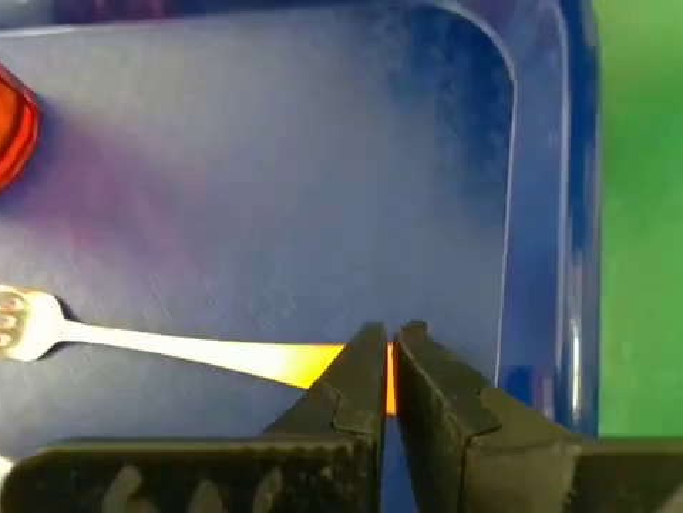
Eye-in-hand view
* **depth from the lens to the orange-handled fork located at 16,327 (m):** 0.187
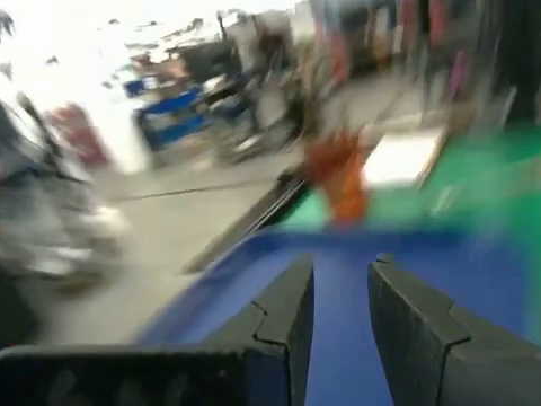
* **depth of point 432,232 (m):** 0.419
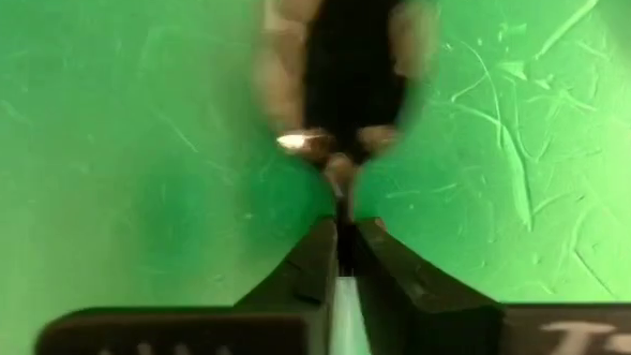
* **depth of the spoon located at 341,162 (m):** 0.100
